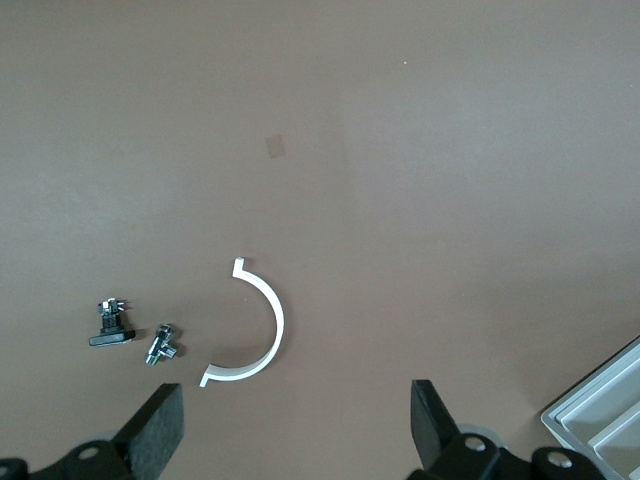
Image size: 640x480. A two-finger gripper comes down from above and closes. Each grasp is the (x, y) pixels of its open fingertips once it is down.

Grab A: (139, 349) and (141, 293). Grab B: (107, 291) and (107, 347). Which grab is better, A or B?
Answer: B

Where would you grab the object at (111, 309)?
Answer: [[100, 294], [132, 347]]

